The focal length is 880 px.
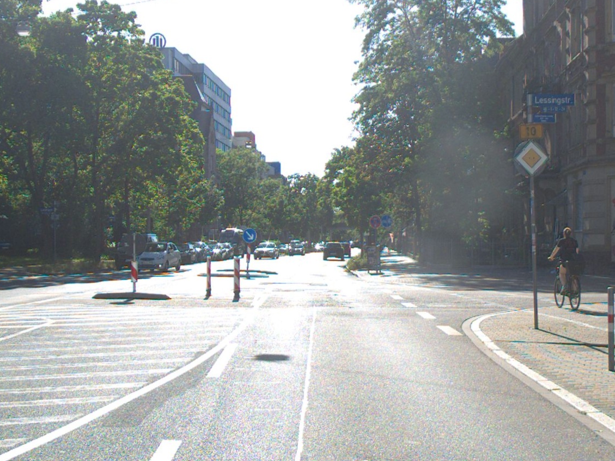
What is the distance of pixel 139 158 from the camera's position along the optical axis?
165 feet

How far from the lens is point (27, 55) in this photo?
40.6 metres

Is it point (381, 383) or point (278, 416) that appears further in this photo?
point (381, 383)

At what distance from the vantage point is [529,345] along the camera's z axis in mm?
12652

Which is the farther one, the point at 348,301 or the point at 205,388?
the point at 348,301

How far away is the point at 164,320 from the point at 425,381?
7.81 metres

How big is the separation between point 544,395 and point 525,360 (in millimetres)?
2557

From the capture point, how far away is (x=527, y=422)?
740 centimetres

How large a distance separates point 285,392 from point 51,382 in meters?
2.47

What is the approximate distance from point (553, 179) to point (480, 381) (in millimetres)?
33841

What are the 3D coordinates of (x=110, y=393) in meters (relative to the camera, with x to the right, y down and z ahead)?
(-1.89, 1.49, 8.46)

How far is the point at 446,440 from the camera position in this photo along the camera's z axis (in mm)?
6748

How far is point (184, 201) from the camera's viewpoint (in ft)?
221

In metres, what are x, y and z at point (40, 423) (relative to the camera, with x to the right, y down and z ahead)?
(-2.16, 1.49, 7.15)

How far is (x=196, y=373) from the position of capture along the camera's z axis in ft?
32.2

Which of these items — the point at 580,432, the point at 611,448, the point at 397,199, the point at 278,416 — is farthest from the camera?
the point at 397,199

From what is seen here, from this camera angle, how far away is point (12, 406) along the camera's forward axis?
7854mm

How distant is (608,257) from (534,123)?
14708 mm

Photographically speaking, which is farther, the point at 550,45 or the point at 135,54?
the point at 135,54

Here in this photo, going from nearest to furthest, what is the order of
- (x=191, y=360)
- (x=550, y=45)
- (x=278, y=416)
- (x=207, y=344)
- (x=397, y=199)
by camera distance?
1. (x=278, y=416)
2. (x=191, y=360)
3. (x=207, y=344)
4. (x=550, y=45)
5. (x=397, y=199)

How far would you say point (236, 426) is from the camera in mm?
7176

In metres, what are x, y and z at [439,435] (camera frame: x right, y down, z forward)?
(1.04, 1.54, 6.89)

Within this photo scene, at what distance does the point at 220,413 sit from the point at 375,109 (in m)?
49.1
